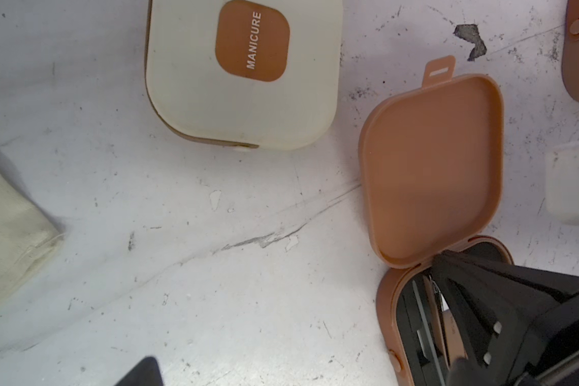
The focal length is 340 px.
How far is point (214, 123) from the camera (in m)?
0.186
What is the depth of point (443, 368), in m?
0.231
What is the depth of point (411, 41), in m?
0.255
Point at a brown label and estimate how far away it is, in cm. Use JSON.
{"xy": [254, 30], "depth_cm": 19.3}
